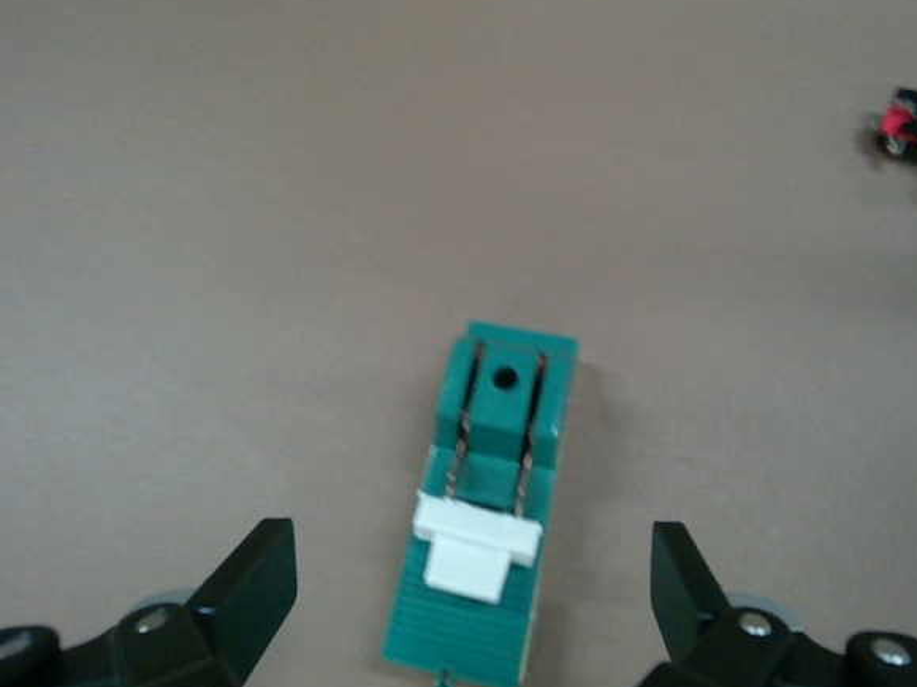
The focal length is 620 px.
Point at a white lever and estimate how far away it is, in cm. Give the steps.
Pixel: (472, 548)
Edges: (417, 536), (527, 566)
Size in pixels = sqrt((527 - 417)**2 + (566 - 536)**2) = 114 px
Real size ~ 3.6 cm
Distance = focal length * real size / size in pixels = 620 * 3.6 / 114 = 19.6 cm
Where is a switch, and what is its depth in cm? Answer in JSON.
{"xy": [504, 413], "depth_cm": 19.9}
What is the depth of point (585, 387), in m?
0.251
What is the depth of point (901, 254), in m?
0.272
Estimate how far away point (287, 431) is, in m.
0.247
